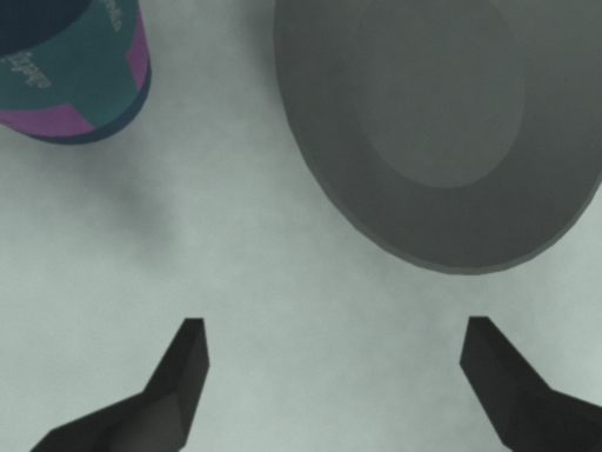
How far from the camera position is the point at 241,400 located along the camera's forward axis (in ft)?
0.470

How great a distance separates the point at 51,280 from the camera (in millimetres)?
122

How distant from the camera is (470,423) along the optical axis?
7.01 inches

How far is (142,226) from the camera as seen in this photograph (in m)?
0.131

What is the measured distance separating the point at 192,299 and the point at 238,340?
24mm

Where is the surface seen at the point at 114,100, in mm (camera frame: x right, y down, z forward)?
(-52, -35, 102)

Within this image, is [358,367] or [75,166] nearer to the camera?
[75,166]

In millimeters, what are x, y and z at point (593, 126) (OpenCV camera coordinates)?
(136, -46, 171)

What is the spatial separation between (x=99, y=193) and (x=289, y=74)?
3.02 inches

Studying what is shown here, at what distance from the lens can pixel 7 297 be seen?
0.119m

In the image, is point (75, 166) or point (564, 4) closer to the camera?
point (75, 166)

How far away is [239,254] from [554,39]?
177 millimetres

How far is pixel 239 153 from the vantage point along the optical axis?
0.140m

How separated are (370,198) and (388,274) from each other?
0.040 m

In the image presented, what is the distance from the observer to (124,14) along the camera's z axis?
7.7 cm

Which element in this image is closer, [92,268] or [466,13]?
[92,268]

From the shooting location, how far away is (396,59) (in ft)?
0.510

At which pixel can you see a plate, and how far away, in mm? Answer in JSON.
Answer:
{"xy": [448, 120], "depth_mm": 164}
